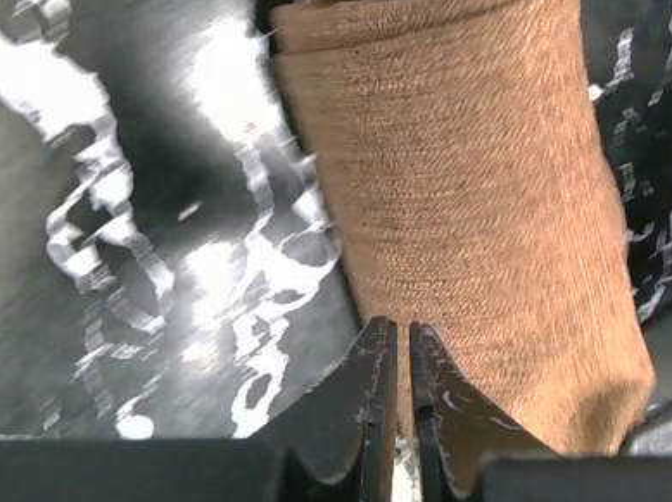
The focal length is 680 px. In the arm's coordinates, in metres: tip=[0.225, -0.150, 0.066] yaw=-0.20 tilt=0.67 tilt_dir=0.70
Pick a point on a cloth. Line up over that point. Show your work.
Cloth: at (431, 62)
Where the gripper would land: (320, 253)
Gap right in the picture ≈ 0.016 m
Gap up in the picture ≈ 0.056 m
Picture right, in the arm's axes = (cos(yaw), sin(yaw)) = (cos(-0.20), sin(-0.20)) = (0.980, -0.199)
Picture up, in the arm's axes = (-sin(yaw), cos(yaw)) = (0.199, 0.980)
Move = gap right · picture right + gap up · picture up = 0.016 · (0.980, -0.199) + 0.056 · (0.199, 0.980) = (0.027, 0.052) m
Goal = tip + move = (0.225, -0.150) + (0.027, 0.052) = (0.252, -0.098) m
Length of the move = √(0.027² + 0.052²) = 0.059 m
Lined up to begin with (within 0.02 m)? 0.059 ≥ 0.02, so no
